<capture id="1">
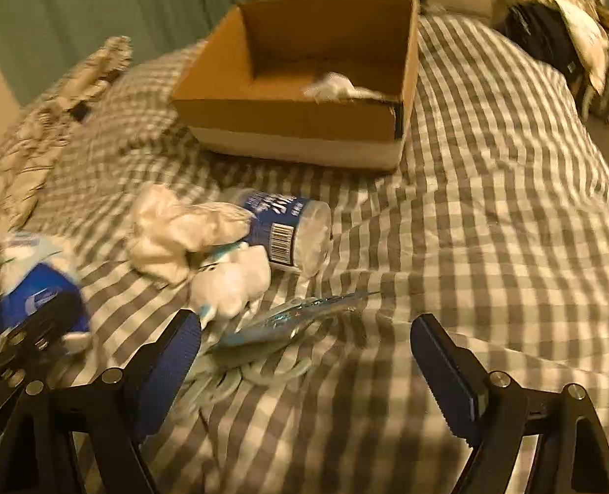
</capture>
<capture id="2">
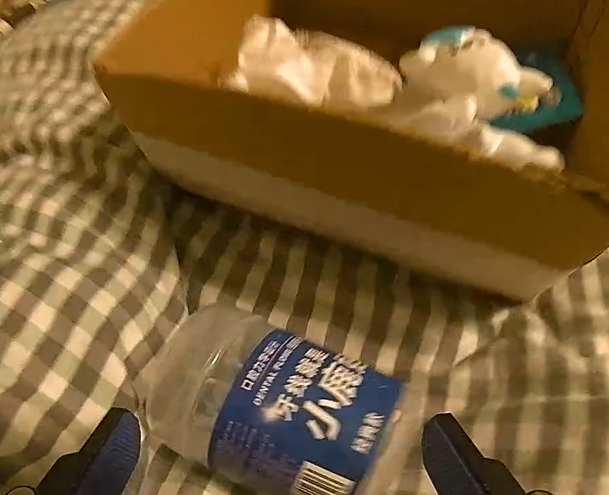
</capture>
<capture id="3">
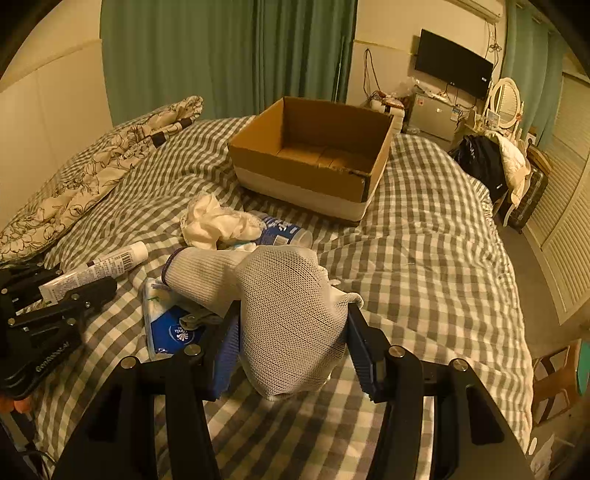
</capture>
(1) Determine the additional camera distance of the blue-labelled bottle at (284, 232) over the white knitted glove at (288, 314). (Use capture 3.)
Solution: Roughly 16.9 centimeters farther from the camera.
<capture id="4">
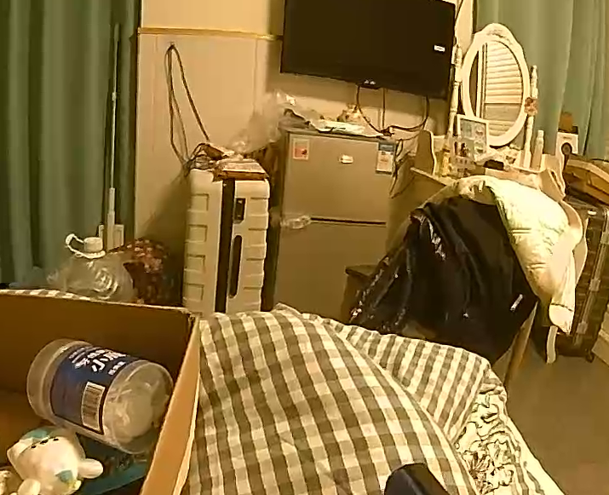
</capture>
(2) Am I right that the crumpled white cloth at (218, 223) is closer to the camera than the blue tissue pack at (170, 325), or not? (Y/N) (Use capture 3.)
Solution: N.
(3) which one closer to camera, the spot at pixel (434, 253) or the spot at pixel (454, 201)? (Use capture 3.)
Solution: I'd say the spot at pixel (434, 253).
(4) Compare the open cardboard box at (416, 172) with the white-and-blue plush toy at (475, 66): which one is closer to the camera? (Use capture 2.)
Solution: Should be the open cardboard box.
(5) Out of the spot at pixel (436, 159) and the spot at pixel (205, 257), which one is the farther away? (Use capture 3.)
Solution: My answer is the spot at pixel (436, 159).
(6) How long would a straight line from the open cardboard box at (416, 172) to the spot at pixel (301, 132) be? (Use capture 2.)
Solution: Looks like 3.9 centimeters.
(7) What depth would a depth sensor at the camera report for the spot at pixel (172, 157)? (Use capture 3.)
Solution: 40.3 centimeters, roughly.
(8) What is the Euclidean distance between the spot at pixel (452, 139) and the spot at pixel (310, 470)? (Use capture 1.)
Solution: roughly 29.0 centimeters
